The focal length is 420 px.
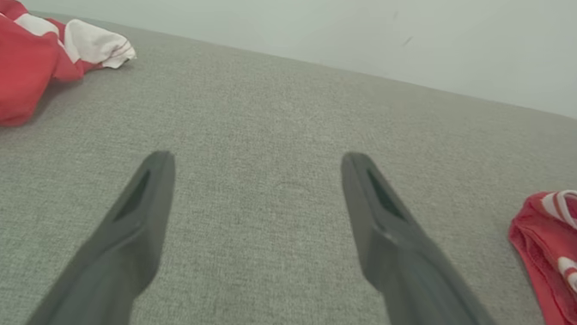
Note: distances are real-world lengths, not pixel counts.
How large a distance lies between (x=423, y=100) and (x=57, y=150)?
0.343m

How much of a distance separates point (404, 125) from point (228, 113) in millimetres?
154

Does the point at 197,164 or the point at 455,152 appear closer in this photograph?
the point at 197,164

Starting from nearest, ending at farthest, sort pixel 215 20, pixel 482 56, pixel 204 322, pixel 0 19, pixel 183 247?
pixel 204 322
pixel 183 247
pixel 0 19
pixel 215 20
pixel 482 56

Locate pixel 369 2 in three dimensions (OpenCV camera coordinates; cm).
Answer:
(11.9, -23.7, 61.7)

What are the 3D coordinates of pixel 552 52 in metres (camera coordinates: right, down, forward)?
(0.413, -0.174, 0.679)

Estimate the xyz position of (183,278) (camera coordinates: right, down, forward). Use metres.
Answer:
(-0.051, 0.056, 0.199)

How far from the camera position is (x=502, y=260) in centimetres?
26.0

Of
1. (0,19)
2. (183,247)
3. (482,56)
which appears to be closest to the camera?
(183,247)

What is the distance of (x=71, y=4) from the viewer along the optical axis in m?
0.582

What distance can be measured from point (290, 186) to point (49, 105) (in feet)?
0.587

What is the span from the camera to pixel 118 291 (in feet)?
0.232

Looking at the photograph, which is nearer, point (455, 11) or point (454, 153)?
point (454, 153)

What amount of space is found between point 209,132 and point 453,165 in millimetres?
188

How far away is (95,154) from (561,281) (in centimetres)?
28.3

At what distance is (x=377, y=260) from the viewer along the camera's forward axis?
3.32 inches

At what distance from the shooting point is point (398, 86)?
454mm

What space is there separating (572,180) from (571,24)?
16.50 inches

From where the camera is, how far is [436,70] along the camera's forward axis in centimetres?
68.4

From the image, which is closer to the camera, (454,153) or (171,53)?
(454,153)

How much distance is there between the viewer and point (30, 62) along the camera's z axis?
0.253 metres

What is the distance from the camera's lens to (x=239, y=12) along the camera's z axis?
60.9 cm

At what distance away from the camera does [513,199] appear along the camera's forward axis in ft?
1.034
